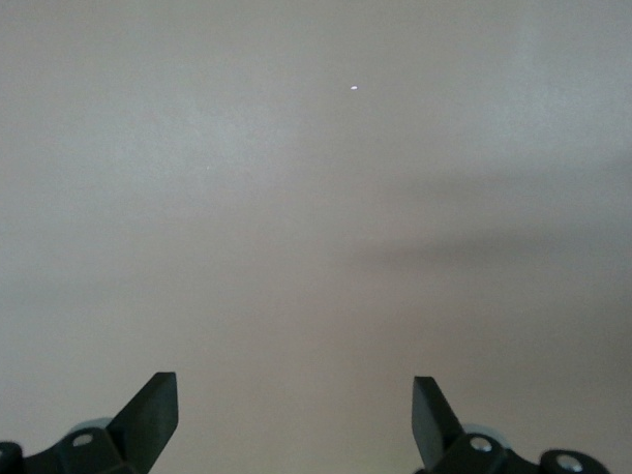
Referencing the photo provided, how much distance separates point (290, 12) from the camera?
0.54 m

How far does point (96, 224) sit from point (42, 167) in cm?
11.1

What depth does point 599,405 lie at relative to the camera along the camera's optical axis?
630 millimetres

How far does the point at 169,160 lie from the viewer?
0.58 m

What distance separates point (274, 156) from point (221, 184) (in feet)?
0.29

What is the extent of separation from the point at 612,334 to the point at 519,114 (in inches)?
14.61

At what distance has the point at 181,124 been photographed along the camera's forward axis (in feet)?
1.88

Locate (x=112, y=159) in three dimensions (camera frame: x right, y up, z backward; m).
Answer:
(-0.297, 0.112, -0.587)

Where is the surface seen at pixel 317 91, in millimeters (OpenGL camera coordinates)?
(1, 201, -558)

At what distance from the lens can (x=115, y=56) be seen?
1.838 ft

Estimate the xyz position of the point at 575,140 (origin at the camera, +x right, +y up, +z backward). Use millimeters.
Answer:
(365, 136, -557)

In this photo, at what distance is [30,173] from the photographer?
1.953 ft

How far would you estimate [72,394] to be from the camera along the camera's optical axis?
2.173 ft

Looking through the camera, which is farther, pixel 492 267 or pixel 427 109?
pixel 492 267

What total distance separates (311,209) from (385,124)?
15.8 cm

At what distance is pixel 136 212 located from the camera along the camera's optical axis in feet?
1.97

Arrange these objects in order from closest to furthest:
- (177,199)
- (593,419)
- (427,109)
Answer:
(427,109)
(177,199)
(593,419)

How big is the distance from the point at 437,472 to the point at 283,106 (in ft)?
1.75

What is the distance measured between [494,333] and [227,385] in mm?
434

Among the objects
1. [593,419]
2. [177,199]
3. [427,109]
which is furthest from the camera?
[593,419]

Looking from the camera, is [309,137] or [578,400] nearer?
[309,137]

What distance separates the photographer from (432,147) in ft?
1.86
